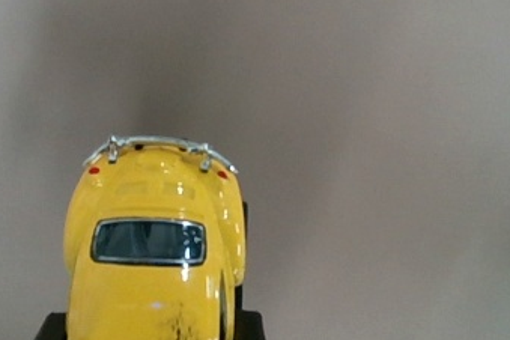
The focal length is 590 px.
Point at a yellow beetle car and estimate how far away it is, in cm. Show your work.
Position in the image: (155, 236)
Opposite edges: (69, 306), (233, 310)
Size in pixels = √((233 - 69)² + (310 - 306)²) = 164 px
Real size ≈ 3.6 cm
Depth = focal length × real size / size in pixels = 590 × 3.6 / 164 = 13.0 cm
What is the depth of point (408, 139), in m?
0.433
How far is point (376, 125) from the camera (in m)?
0.421
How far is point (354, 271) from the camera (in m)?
0.453
